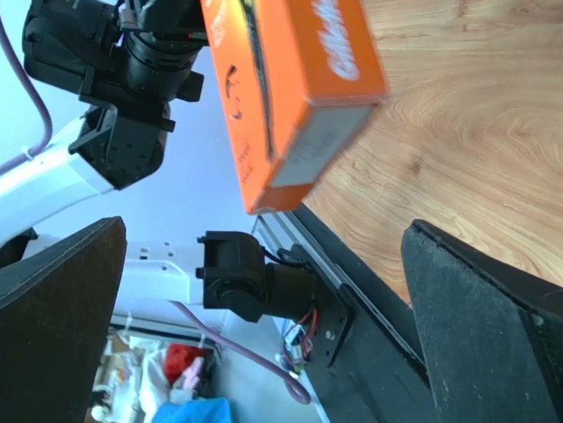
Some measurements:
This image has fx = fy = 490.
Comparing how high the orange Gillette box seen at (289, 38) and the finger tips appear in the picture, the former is higher.
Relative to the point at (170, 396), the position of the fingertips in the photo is higher.
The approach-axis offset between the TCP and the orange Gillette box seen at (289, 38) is 3.0 centimetres.
